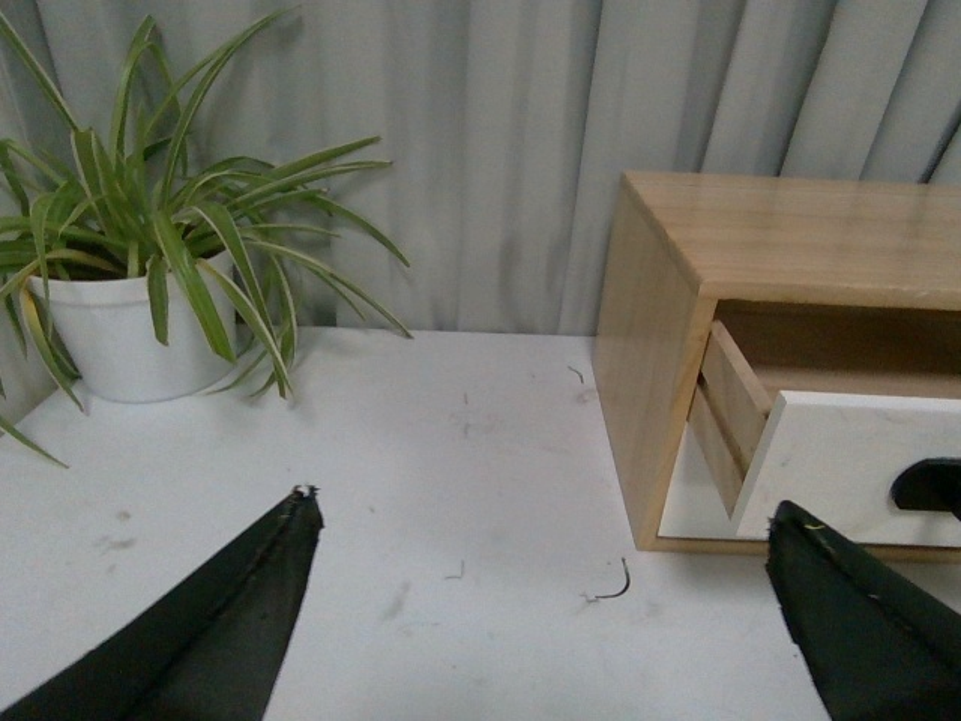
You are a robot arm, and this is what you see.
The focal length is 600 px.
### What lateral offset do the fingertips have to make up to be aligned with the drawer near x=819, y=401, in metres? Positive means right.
0.130

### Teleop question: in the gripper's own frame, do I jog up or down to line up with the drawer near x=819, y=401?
down

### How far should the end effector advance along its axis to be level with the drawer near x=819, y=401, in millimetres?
127

